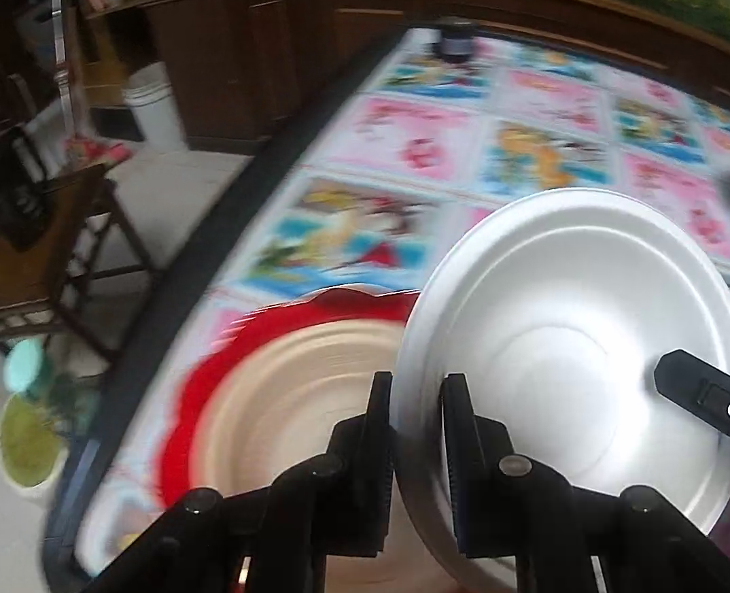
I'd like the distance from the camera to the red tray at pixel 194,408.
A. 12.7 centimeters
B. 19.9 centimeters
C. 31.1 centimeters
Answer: B.
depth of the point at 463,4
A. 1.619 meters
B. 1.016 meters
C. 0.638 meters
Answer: B.
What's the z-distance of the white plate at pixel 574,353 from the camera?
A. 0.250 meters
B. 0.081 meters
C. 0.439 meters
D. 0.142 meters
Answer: D.
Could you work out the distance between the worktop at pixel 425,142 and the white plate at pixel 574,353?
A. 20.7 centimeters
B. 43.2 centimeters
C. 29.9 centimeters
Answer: C.
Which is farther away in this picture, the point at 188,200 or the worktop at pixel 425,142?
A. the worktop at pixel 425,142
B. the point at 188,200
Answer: B.
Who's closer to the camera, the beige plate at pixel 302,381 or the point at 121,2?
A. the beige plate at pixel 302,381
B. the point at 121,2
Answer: A.
